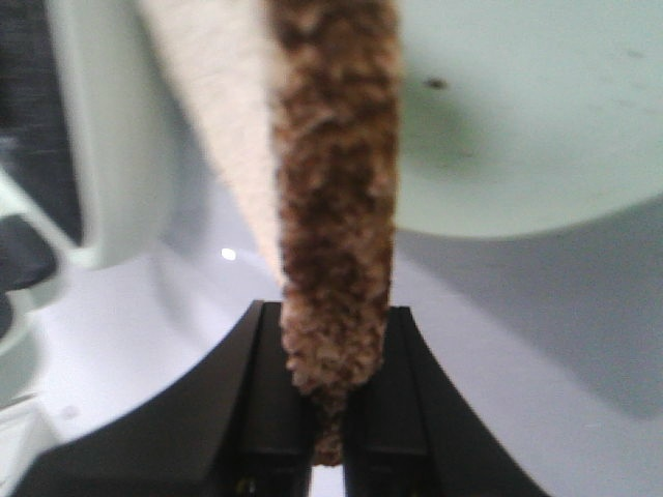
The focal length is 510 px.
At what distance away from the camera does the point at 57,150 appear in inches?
8.68

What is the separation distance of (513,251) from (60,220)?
0.198m

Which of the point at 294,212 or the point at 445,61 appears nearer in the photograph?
the point at 294,212

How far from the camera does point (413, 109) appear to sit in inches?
5.72

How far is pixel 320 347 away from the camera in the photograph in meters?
0.077

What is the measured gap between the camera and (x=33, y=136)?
24.0cm

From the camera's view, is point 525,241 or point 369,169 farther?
point 525,241

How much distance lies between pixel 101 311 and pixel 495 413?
33.8 centimetres

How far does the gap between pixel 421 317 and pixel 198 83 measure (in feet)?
0.343

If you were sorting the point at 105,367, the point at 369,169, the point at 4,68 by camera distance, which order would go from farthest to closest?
the point at 105,367 > the point at 4,68 > the point at 369,169

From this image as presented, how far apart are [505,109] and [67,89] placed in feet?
0.480

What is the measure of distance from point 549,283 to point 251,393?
0.091 m

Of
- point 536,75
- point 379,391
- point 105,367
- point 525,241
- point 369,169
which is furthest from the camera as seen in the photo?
point 105,367

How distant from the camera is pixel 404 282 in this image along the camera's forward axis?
0.174 m

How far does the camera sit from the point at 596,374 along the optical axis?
13.5 cm

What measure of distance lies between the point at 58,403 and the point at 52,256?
452 millimetres

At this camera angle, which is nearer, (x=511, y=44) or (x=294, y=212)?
(x=294, y=212)

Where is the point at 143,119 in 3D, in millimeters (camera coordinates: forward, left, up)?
(191, 71, 40)

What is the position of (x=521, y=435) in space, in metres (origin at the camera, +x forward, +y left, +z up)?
(0.157, -0.058, -0.064)

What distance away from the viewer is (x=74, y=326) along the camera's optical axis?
47.0 centimetres

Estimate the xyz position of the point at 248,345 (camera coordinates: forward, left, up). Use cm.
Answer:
(9.3, 1.5, -2.2)

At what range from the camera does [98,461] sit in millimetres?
62

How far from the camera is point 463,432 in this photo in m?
0.075
